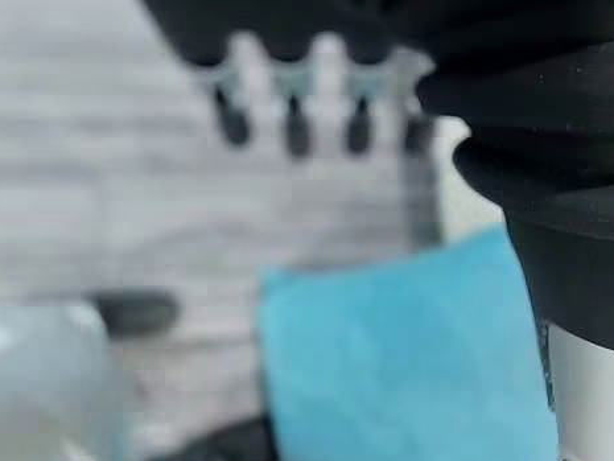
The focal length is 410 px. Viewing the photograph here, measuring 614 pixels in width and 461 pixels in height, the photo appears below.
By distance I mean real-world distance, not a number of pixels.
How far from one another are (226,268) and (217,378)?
0.456 feet

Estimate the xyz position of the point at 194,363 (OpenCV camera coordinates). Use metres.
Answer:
(-0.138, 0.166, 0.533)

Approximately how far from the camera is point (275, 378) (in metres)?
0.507

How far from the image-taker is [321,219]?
61.7cm

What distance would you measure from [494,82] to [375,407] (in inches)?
17.81

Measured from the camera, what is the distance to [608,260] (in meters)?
0.072

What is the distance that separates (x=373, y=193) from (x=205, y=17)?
572 mm

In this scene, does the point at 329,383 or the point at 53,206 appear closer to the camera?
the point at 329,383

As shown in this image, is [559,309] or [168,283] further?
[168,283]

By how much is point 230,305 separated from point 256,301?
0.113ft

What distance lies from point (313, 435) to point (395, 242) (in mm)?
293

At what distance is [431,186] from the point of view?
0.652 metres

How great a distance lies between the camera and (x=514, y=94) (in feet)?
0.203

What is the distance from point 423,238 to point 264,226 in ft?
0.805

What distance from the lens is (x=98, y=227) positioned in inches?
22.06

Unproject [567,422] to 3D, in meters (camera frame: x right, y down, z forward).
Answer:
(0.070, 0.051, 0.106)

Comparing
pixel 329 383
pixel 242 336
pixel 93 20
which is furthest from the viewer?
pixel 93 20

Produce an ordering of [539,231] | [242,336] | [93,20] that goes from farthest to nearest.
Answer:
1. [93,20]
2. [242,336]
3. [539,231]

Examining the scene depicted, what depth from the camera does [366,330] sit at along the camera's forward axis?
47.4cm

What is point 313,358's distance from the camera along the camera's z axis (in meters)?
0.493

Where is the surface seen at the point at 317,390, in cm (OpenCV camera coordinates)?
(1.3, 18.6, 48.5)

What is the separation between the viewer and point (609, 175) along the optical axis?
60mm

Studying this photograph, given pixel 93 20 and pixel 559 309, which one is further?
pixel 93 20
